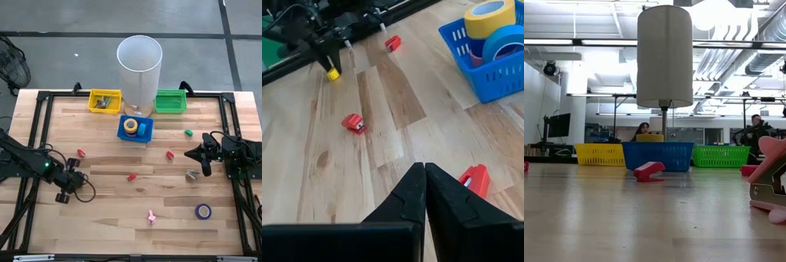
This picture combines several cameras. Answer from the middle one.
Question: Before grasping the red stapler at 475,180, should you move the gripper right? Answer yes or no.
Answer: yes

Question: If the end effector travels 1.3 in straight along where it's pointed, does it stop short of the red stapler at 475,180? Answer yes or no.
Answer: yes

